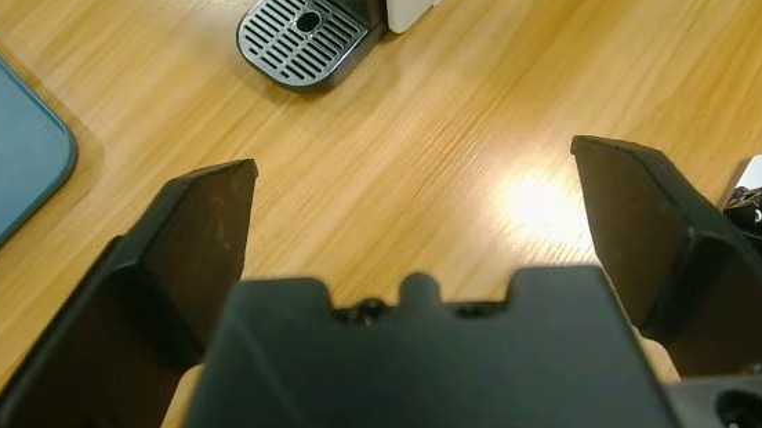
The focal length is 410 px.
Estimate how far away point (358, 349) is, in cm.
4.8
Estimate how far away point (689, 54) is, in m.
0.334
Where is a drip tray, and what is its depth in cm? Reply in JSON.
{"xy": [297, 39], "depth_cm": 30.5}
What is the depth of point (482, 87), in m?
0.325
